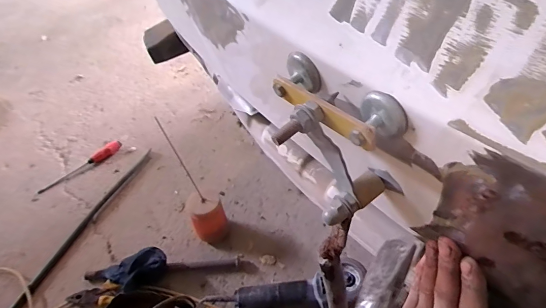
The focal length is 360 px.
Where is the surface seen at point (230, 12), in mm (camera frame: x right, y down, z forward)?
(-40, -133, 336)

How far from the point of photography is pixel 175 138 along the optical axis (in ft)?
3.929

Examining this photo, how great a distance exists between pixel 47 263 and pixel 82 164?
34.9 centimetres

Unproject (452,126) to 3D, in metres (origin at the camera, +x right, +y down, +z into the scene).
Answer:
(0.102, -0.015, 0.201)

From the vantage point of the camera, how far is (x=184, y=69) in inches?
59.30

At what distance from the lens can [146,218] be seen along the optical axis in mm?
972

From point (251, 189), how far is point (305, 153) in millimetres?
657

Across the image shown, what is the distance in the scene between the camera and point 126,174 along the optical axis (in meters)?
1.095

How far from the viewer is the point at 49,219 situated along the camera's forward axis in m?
0.956

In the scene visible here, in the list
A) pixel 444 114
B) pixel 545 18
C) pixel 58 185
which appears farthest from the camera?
pixel 58 185

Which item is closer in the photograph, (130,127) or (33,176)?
(33,176)

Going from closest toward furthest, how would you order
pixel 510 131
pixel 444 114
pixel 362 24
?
pixel 510 131 → pixel 444 114 → pixel 362 24

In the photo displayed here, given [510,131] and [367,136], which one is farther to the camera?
[367,136]

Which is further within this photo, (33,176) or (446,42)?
(33,176)

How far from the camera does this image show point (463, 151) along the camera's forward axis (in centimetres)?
20.4

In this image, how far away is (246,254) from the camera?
0.900 meters

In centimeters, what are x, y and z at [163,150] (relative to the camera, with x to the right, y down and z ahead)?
(-35.9, -1.3, 117.9)

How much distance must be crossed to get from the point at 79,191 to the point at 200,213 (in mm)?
434

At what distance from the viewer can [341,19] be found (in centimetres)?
24.0

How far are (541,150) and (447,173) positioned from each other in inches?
2.18

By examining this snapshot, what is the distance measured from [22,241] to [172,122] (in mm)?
584

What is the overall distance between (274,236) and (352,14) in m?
0.761

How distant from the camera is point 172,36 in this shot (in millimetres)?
771
